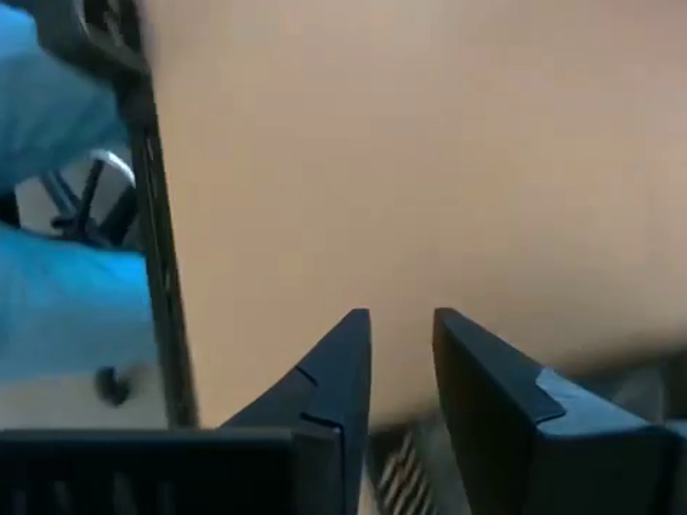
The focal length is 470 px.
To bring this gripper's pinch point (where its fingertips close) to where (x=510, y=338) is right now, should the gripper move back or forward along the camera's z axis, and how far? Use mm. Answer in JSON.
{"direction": "forward", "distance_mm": 98}

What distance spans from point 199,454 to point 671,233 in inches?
8.72

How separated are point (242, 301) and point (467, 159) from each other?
0.129 m

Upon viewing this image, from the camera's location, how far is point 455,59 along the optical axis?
0.719 feet

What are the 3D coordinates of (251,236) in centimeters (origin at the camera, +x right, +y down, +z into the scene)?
(-4.6, -1.0, 23.7)

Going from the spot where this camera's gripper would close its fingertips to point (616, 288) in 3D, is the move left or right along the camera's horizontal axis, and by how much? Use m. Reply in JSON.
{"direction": "right", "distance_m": 0.103}

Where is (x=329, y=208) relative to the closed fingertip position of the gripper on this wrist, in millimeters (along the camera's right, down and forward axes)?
(-23, -43, 121)

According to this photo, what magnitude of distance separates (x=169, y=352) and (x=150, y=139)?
0.112m

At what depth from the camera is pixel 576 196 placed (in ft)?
0.666

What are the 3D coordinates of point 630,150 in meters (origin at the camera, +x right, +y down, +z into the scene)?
(0.127, -0.047, 0.199)

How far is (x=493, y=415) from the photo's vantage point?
7.2 centimetres

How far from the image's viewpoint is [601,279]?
0.199 metres

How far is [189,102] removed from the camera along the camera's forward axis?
0.819 feet

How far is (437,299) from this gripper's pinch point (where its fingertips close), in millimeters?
109

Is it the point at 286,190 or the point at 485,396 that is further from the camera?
the point at 286,190

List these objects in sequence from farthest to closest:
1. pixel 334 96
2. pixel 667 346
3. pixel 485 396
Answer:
pixel 334 96 > pixel 667 346 > pixel 485 396

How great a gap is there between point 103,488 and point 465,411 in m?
0.064

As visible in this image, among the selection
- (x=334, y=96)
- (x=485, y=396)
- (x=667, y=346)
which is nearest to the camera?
(x=485, y=396)

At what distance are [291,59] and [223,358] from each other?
0.155m

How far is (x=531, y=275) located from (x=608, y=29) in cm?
11.7

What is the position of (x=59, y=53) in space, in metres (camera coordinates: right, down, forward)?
(-0.127, -0.091, 0.215)

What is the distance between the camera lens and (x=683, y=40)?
0.196 m

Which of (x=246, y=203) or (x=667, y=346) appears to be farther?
(x=246, y=203)

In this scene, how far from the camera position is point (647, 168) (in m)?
0.197

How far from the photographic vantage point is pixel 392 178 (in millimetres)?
223

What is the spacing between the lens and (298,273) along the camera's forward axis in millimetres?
231

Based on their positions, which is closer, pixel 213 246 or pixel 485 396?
pixel 485 396
